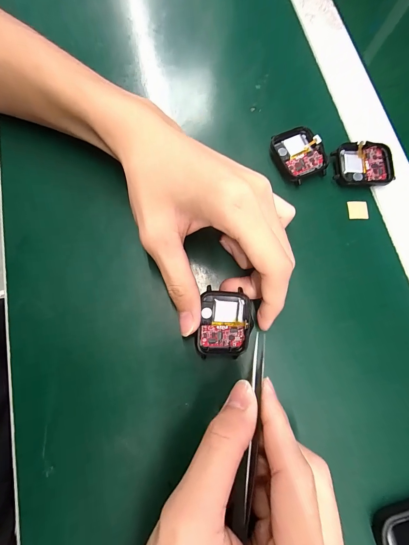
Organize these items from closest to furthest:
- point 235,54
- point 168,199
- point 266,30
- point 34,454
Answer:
point 168,199
point 34,454
point 266,30
point 235,54

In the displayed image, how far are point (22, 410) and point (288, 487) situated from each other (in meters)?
0.18

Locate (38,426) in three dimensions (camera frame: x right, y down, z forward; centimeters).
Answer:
(-11.8, 10.9, 19.3)

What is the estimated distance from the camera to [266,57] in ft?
2.34

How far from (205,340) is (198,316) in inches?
0.82

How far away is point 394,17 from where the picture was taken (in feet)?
2.10

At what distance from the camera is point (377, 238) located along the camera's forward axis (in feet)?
0.70

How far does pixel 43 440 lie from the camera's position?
0.19 metres

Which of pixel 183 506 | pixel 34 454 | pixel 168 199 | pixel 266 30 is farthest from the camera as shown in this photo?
pixel 266 30

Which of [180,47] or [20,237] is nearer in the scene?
[20,237]

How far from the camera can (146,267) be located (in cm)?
20.4

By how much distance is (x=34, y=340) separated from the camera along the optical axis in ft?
0.67

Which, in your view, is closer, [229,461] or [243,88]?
[229,461]

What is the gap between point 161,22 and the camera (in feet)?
2.17

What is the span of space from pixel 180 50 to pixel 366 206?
2.516ft

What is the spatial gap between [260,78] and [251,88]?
0.04 m

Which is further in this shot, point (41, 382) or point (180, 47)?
point (180, 47)

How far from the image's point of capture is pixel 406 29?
0.68 meters

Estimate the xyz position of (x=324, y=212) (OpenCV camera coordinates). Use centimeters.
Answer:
(9.7, -4.9, 22.1)

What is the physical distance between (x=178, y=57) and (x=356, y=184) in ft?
2.50

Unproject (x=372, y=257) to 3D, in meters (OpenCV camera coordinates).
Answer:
(0.132, -0.012, 0.214)

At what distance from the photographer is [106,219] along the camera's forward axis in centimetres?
21.2

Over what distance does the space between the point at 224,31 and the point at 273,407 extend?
0.83 meters
